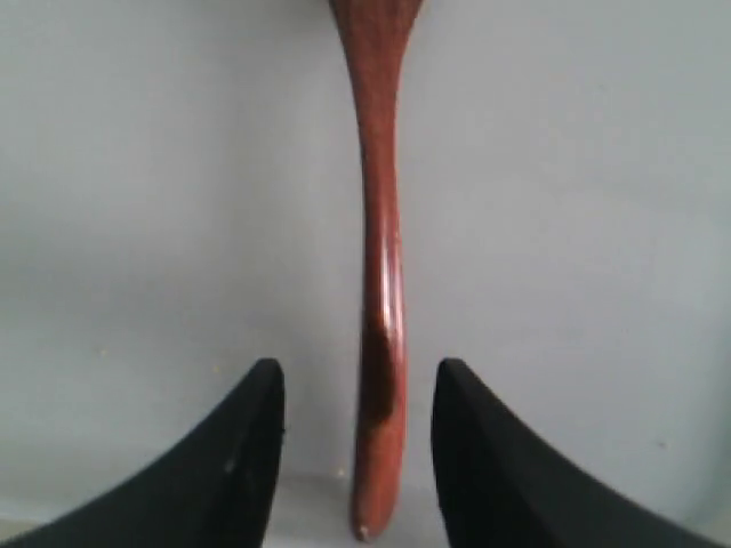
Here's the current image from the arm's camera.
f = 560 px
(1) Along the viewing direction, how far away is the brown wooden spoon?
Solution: It's 0.132 m away.
